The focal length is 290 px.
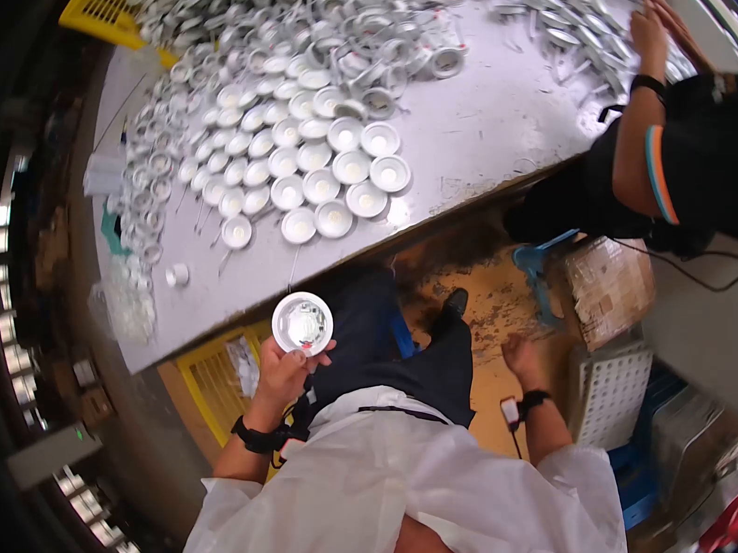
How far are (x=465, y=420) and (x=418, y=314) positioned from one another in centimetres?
80.5

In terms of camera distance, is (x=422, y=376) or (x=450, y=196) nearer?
(x=450, y=196)

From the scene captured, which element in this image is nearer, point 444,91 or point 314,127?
point 444,91

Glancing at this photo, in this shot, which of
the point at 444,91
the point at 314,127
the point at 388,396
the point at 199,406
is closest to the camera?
the point at 388,396

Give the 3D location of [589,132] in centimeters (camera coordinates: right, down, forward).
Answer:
(44.1, -29.6, 39.9)

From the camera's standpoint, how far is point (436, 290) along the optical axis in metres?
1.25

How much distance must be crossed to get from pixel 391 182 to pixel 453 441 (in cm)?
42.6

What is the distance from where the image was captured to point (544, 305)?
970mm

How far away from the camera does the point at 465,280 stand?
48.17 inches

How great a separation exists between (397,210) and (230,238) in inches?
15.09

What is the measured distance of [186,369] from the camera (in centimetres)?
127.5

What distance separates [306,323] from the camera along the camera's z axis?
336mm

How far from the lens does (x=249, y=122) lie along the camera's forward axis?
22.57 inches

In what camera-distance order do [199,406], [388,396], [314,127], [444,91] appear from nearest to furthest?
1. [388,396]
2. [444,91]
3. [314,127]
4. [199,406]

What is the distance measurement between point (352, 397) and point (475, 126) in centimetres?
53.3

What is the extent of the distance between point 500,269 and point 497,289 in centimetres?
9.2

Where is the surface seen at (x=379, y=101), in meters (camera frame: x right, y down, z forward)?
(0.016, -0.345, 0.490)

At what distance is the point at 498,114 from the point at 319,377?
61.2 cm

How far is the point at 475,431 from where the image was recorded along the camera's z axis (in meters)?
1.34

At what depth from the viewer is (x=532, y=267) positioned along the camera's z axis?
37.81 inches

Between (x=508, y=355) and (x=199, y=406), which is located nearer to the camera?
(x=508, y=355)

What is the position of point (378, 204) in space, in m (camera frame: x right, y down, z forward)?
(0.016, -0.132, 0.512)

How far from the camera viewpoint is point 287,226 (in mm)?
551
